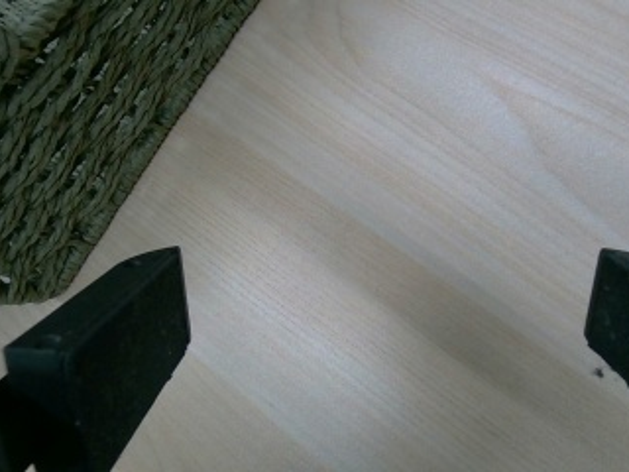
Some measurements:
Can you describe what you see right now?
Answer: I see my two dark gripper fingers over a pale wood-grain surface, with part of a woven green basket-like object in the upper left corner.
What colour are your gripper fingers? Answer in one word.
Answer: Black
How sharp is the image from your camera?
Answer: It is a little soft and grainy, but the main shapes are clear.
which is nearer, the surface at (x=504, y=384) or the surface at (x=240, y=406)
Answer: the surface at (x=504, y=384)
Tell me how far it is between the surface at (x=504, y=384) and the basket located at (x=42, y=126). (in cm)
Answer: 16.9 centimeters
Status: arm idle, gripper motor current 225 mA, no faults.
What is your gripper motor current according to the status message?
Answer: It is 225 mA.
